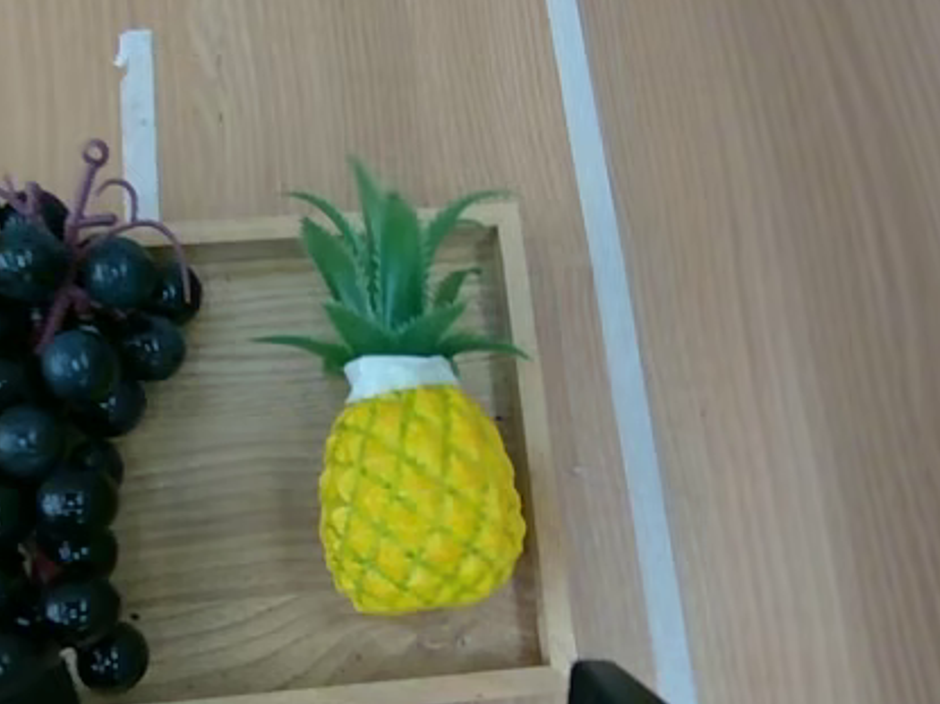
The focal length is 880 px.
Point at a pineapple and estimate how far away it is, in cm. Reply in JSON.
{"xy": [424, 530], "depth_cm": 22.6}
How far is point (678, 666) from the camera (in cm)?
28.8
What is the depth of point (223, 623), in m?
0.28
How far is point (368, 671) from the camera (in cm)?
27.4
